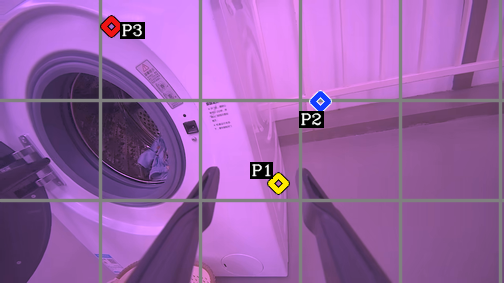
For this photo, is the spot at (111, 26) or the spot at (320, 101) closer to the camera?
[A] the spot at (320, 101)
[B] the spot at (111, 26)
[B]
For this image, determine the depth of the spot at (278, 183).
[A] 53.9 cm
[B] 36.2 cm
[A]
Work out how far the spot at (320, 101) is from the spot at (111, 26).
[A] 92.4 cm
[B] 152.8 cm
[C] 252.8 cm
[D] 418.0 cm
[A]
